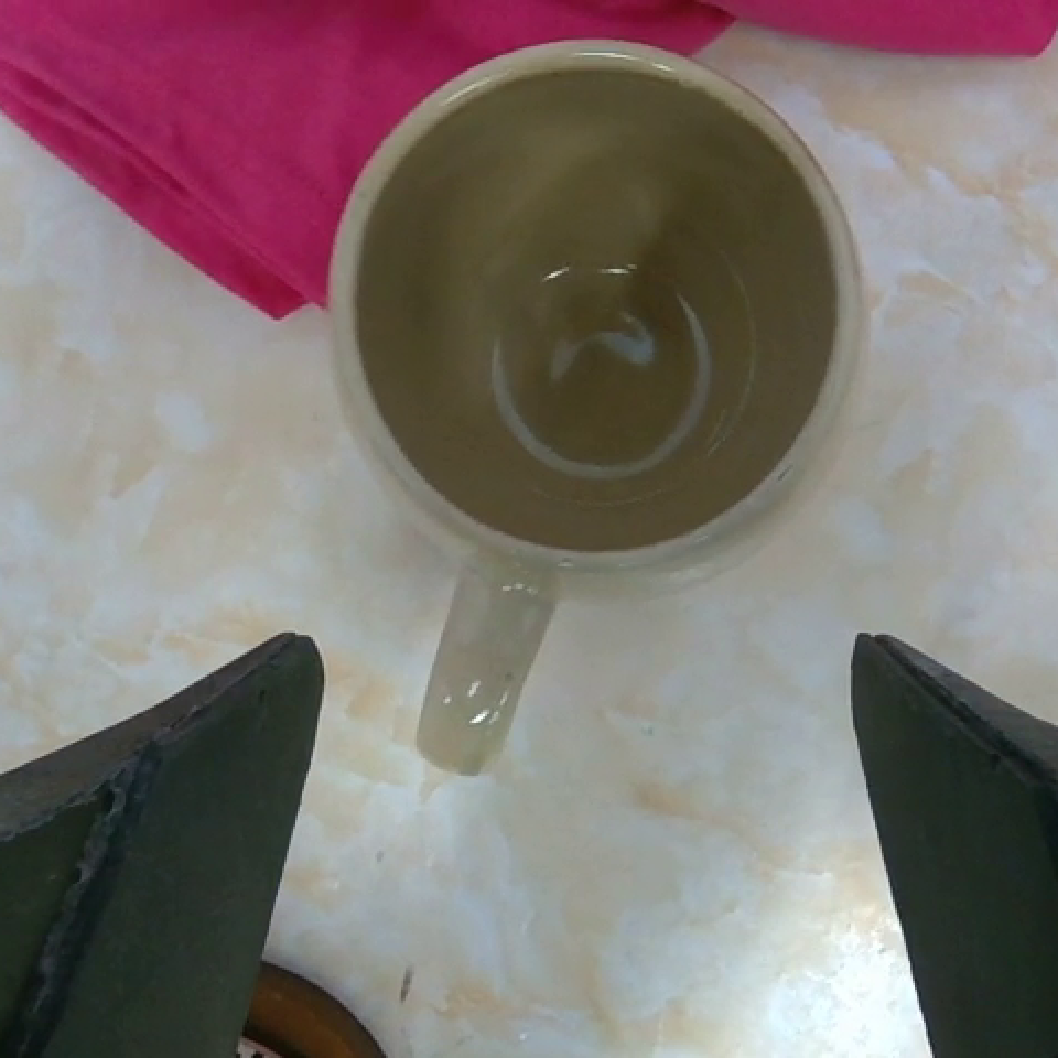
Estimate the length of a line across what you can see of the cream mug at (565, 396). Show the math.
Physical size ≈ 8.1 cm
Edge pixels: (360, 442), (860, 332)
Size in the image = √((860 - 360)² + (442 - 332)²) = 512 px
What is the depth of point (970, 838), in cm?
10.2
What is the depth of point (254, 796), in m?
0.119
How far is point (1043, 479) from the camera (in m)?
0.237
